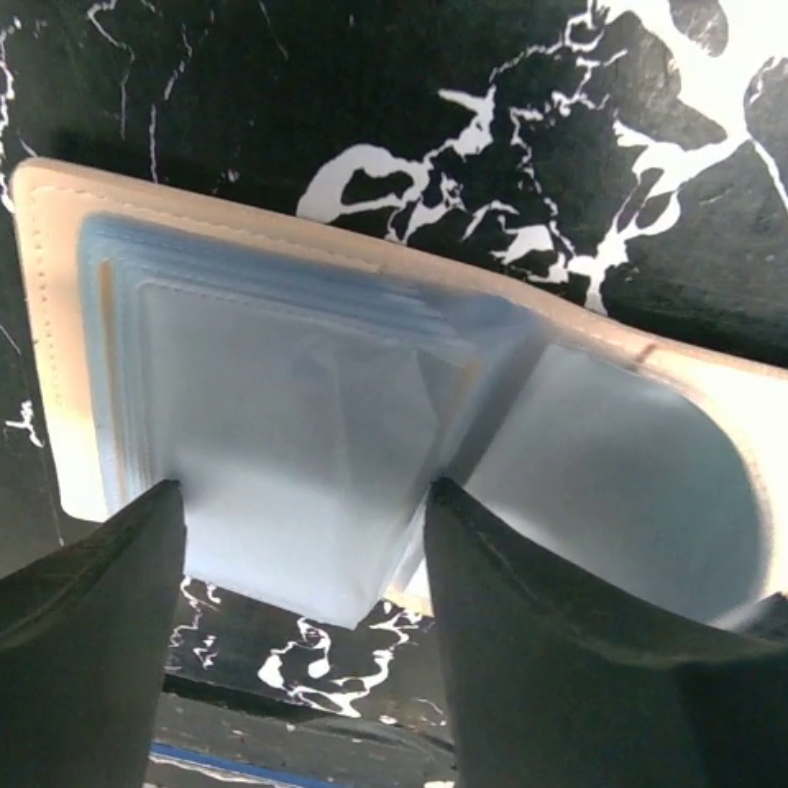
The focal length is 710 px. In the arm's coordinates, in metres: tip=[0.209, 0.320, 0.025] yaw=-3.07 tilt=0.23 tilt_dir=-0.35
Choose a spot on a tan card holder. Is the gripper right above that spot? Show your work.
Tan card holder: pixel (45, 329)
Spot straight below the gripper: (302, 492)
Offset right in the image ≈ -0.051 m
Offset up in the image ≈ 0.032 m
Image right, in the arm's axes = (cos(yaw), sin(yaw)) = (cos(-3.07), sin(-3.07)) = (-0.997, -0.072)
Image up, in the arm's axes = (-sin(yaw), cos(yaw)) = (0.072, -0.997)
Move = offset right × image right + offset up × image up = -0.051 × (-0.997, -0.072) + 0.032 × (0.072, -0.997) = (0.053, -0.028) m
New position = tip + move = (0.209, 0.320) + (0.053, -0.028) = (0.262, 0.292) m
Distance to move = √(0.053² + (-0.028)²) = 0.060 m
Lined up (within 0.02 m)? 0.060 ≥ 0.02, so no
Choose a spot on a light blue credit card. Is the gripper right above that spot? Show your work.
Light blue credit card: pixel (286, 394)
Spot straight below the gripper: (302, 492)
Offset right in the image ≈ -0.002 m
Offset up in the image ≈ 0.032 m
Image right, in the arm's axes = (cos(yaw), sin(yaw)) = (cos(-3.07), sin(-3.07)) = (-0.997, -0.072)
Image up, in the arm's axes = (-sin(yaw), cos(yaw)) = (0.072, -0.997)
Move = offset right × image right + offset up × image up = -0.002 × (-0.997, -0.072) + 0.032 × (0.072, -0.997) = (0.004, -0.032) m
New position = tip + move = (0.209, 0.320) + (0.004, -0.032) = (0.213, 0.288) m
Distance to move = √(0.004² + (-0.032)²) = 0.032 m
Lined up (within 0.02 m)? 0.032 ≥ 0.02, so no
